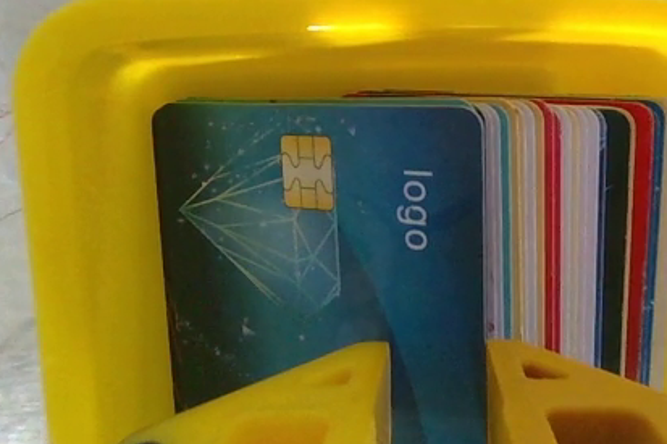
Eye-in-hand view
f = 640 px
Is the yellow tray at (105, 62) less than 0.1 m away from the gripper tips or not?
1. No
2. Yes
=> 2. Yes
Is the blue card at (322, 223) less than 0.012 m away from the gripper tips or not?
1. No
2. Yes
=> 1. No
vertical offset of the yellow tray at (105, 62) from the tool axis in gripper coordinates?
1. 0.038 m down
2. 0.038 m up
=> 2. 0.038 m up
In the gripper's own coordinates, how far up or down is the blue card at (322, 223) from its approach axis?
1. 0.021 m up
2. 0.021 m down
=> 1. 0.021 m up
